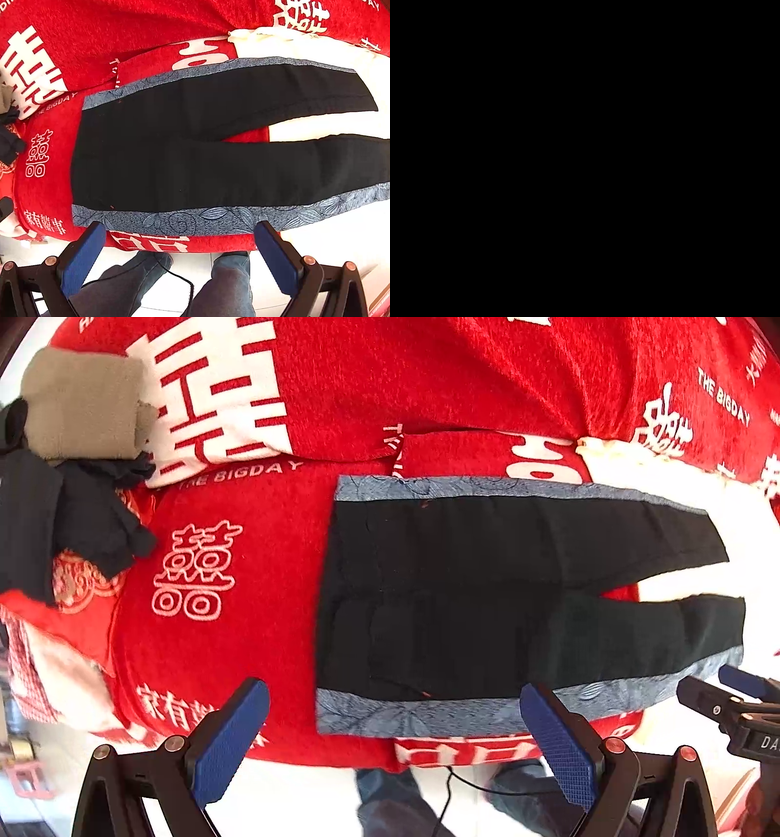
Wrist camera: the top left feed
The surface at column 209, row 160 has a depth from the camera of 28 cm.
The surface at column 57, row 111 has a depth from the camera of 47 cm.
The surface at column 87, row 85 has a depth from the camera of 45 cm.
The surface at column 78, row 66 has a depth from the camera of 40 cm.
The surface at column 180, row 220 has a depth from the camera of 30 cm.
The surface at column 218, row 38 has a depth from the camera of 40 cm.
